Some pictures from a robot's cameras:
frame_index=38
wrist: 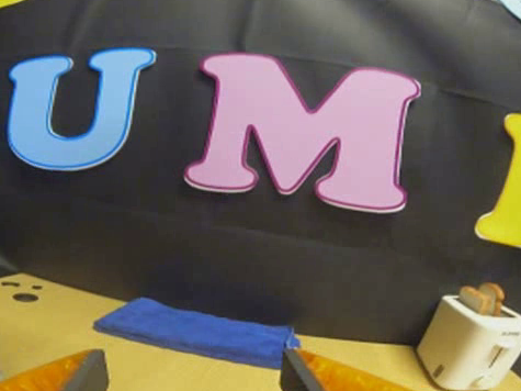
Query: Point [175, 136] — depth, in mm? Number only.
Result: 544
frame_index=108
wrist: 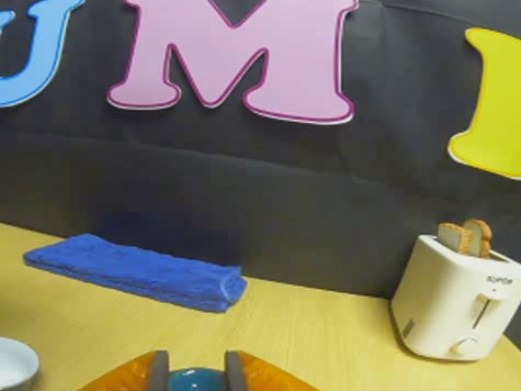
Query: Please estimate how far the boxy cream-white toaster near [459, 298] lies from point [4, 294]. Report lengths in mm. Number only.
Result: 565
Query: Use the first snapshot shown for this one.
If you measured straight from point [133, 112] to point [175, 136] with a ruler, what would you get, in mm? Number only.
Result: 95
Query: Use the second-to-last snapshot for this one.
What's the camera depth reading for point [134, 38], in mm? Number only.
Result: 526
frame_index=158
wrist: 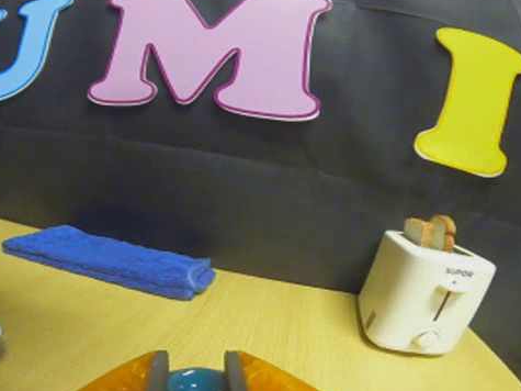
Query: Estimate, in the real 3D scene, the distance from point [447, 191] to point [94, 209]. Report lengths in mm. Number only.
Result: 624
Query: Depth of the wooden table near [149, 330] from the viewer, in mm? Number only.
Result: 308
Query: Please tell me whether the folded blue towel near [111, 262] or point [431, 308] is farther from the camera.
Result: folded blue towel near [111, 262]
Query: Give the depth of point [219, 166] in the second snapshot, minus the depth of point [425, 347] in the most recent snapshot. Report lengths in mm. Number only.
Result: 158
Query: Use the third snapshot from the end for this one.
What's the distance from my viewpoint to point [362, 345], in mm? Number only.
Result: 579
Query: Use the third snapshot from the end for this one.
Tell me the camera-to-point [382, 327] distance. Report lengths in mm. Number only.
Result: 570
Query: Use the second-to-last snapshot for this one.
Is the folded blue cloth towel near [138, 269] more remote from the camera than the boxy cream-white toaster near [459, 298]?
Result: Yes.
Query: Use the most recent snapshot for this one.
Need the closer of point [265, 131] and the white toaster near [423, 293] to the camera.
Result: white toaster near [423, 293]
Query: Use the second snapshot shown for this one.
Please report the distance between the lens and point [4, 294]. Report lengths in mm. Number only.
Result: 310
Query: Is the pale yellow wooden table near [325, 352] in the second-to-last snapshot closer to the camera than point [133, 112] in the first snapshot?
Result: Yes.
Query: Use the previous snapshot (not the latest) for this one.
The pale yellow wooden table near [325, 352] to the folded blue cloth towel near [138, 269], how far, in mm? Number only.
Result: 299
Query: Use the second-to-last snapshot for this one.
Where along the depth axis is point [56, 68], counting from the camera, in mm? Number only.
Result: 470
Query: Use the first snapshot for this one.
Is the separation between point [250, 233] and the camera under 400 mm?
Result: No.
